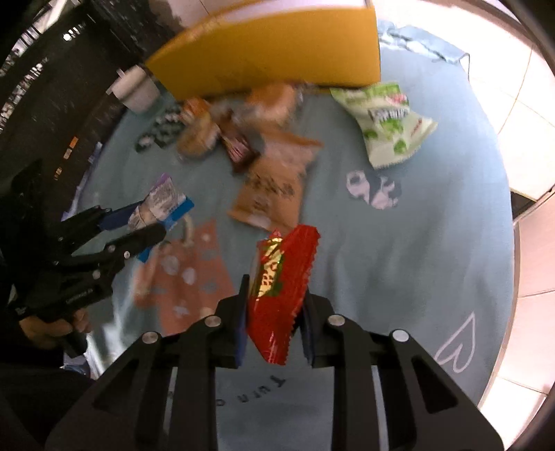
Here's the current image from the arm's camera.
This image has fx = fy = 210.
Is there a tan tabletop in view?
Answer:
Nope.
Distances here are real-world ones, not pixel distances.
What distance separates point x=441, y=221 from point x=246, y=224?
Answer:
17.5 centimeters.
Give me the depth of the blue tablecloth at x=416, y=260.
Answer:
13.7 centimeters.
How much distance lies between point x=114, y=124 and the white packet at x=158, y=205, point to point?
Answer:
41.4 centimeters.
What's the range from the camera to the green bag?
Answer:
16.1 centimeters.
Give the pixel coordinates of a red snack bag.
Answer:
x=283, y=288
